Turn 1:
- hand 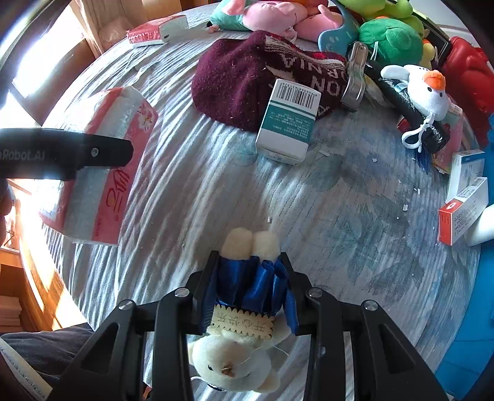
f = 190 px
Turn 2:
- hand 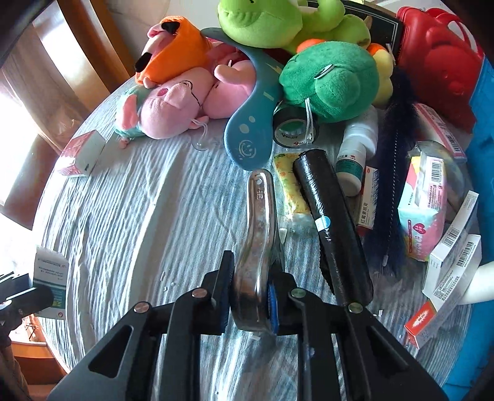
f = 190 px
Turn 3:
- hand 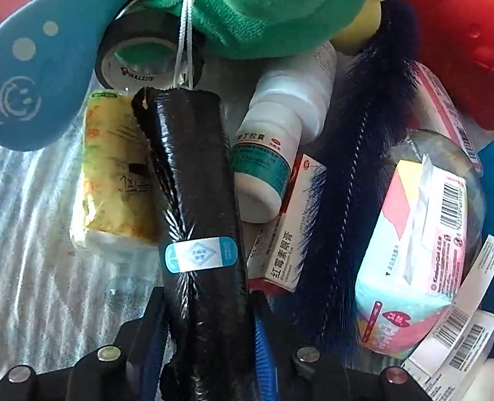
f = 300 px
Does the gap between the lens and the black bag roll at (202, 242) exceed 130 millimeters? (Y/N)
N
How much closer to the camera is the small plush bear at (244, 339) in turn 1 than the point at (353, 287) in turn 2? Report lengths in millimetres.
41 millimeters
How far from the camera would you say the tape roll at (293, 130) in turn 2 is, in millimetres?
198 millimeters
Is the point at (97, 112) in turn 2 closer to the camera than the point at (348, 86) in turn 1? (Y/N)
N
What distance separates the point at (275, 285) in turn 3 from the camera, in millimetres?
126 millimeters
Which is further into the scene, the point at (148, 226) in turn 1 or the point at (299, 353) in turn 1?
The point at (148, 226) in turn 1
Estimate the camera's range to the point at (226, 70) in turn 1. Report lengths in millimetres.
151 millimeters
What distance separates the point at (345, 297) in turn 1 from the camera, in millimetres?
126 millimeters
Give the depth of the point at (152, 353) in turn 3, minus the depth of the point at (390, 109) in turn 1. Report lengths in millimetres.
-108 millimeters
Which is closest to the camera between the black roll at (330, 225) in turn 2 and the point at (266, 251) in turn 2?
The point at (266, 251) in turn 2
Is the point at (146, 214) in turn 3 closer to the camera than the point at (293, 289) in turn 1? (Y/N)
N
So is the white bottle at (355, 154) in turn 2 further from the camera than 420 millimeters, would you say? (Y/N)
N
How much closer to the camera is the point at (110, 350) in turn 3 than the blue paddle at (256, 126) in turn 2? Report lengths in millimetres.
111 millimeters
